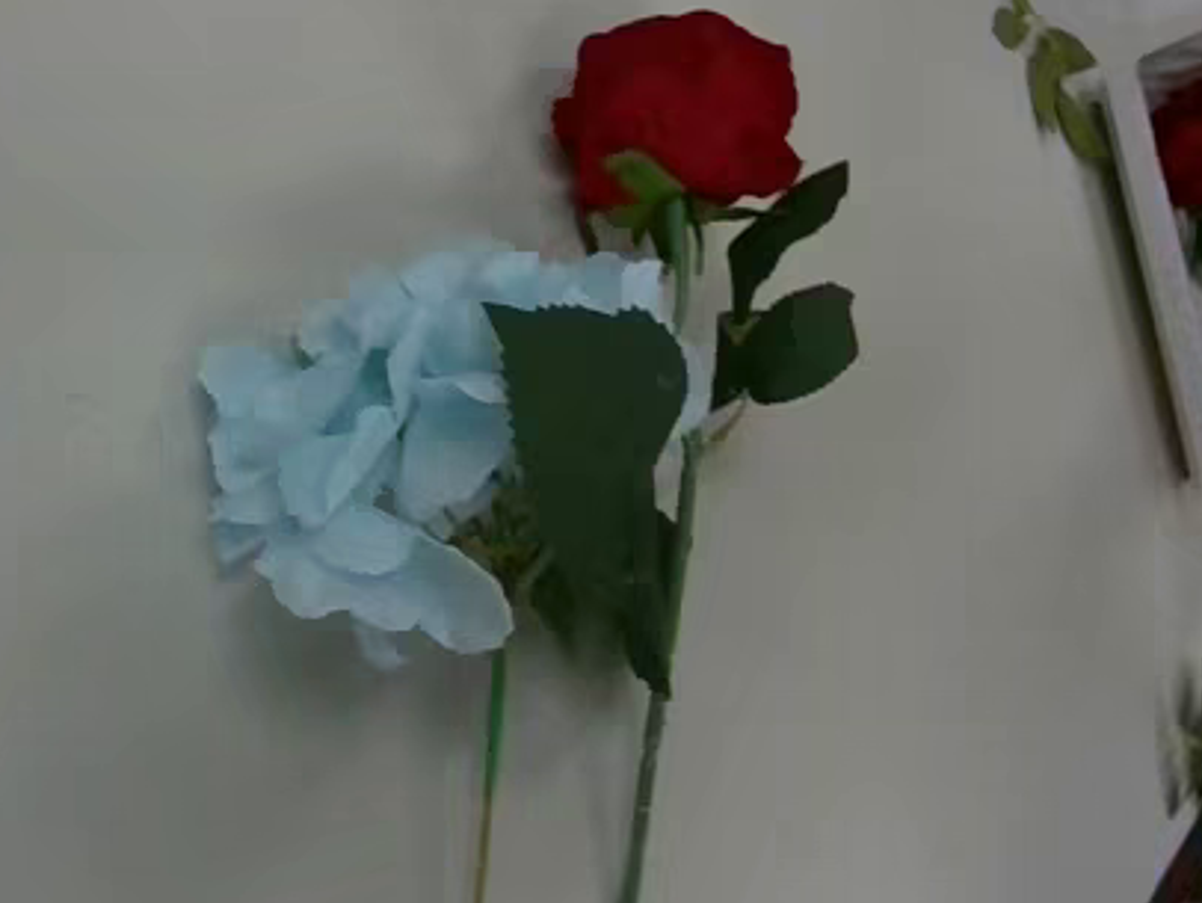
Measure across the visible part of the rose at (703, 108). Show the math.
Real span ~ 8.4 cm
Edge pixels: (551, 120), (796, 102)
Span in pixels = sqrt((796 - 551)**2 + (120 - 102)**2) = 246 px
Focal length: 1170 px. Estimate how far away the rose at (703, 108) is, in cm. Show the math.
Depth = focal length * real span / span in pixels = 1170 * 8.4 / 246 = 40.0 cm
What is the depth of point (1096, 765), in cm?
67.5
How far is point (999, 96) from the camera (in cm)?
71.4
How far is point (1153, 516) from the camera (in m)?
0.805
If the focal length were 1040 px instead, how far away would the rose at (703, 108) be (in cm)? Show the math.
Depth = focal length * real span / span in pixels = 1040 * 8.4 / 246 = 35.5 cm
